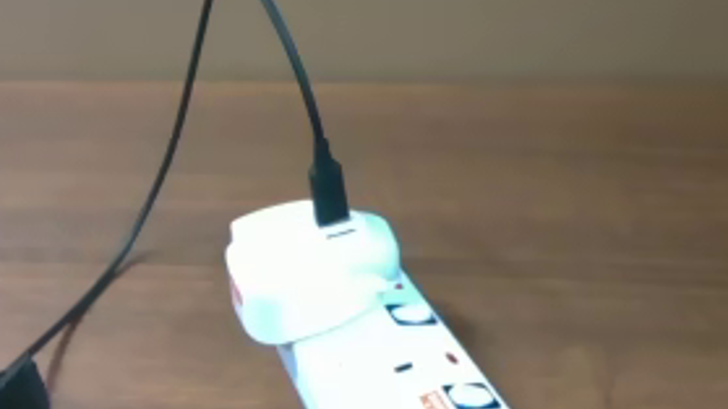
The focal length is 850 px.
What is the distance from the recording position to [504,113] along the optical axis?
0.585 meters

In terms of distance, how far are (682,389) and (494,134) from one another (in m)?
0.245

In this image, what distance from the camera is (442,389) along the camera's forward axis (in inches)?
12.88

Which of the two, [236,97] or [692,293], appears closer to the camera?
[692,293]

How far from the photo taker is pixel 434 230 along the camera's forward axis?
18.29 inches

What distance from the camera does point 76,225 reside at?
488mm

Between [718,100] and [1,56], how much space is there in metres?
0.543

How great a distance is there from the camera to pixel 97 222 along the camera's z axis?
490mm

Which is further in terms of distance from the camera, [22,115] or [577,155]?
[22,115]

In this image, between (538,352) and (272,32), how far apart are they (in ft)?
1.172

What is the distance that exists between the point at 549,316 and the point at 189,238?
7.76 inches

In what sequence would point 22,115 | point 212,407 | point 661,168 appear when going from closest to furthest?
1. point 212,407
2. point 661,168
3. point 22,115

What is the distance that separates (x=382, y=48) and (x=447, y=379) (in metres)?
0.359

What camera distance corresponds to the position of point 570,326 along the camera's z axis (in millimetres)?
390

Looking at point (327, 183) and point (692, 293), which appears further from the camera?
point (692, 293)

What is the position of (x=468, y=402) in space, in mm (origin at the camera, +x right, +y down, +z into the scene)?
(40, 73, 321)

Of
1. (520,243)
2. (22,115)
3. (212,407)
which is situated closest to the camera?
(212,407)

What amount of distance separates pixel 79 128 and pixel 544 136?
312 millimetres

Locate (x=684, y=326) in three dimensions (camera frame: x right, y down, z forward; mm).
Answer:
(148, 57, 385)

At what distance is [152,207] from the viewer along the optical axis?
0.499 meters

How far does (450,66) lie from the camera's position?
2.105ft

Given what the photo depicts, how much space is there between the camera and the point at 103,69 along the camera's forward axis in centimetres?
67.2

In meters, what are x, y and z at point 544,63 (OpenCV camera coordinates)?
(0.139, -0.108, 0.632)
